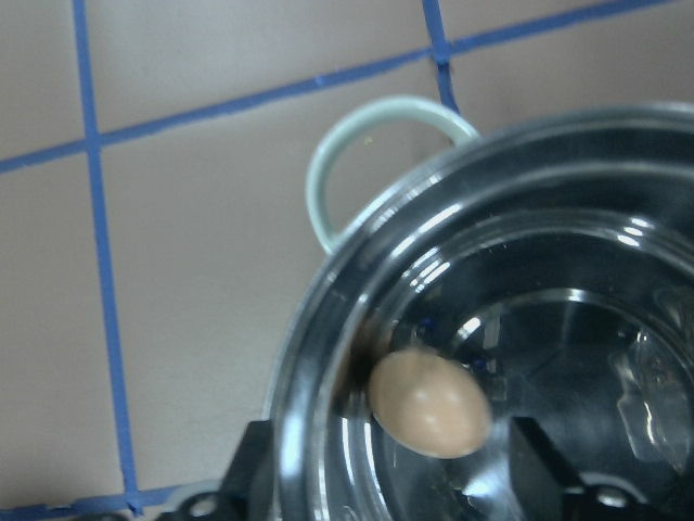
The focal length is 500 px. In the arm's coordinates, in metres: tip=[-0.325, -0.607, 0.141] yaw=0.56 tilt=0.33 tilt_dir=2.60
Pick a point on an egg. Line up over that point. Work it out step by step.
Egg: at (427, 402)
Spot straight below the gripper: (401, 418)
Offset right in the picture ~ 0.012 m
Offset up in the picture ~ 0.006 m
Picture right, in the arm's axes = (cos(yaw), sin(yaw)) = (cos(0.56), sin(0.56)) = (0.847, 0.531)
Picture up, in the arm's axes = (-sin(yaw), cos(yaw)) = (-0.531, 0.847)
Move = offset right * picture right + offset up * picture up = 0.012 * (0.847, 0.531) + 0.006 * (-0.531, 0.847) = (0.007, 0.011) m
New position = tip + move = (-0.325, -0.607) + (0.007, 0.011) = (-0.318, -0.596) m
Length of the move = sqrt(0.007**2 + 0.011**2) = 0.013 m
Already lined up (within 0.02 m)? 0.013 < 0.02, so yes
